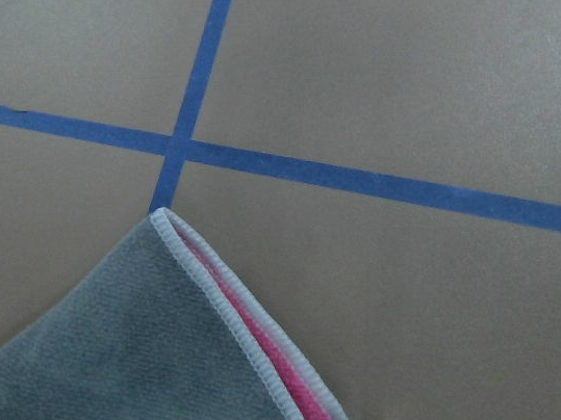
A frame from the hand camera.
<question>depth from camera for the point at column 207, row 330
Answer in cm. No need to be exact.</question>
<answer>About 18 cm</answer>
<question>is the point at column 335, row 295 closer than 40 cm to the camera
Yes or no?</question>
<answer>Yes</answer>
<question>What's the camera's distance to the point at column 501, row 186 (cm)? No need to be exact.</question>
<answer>About 19 cm</answer>
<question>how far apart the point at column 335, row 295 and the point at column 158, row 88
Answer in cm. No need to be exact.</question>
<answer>About 13 cm</answer>
